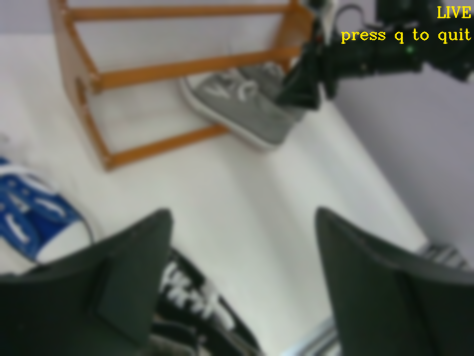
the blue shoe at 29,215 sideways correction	Left by 27 centimetres.
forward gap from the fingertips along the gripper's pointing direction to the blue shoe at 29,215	11 centimetres.
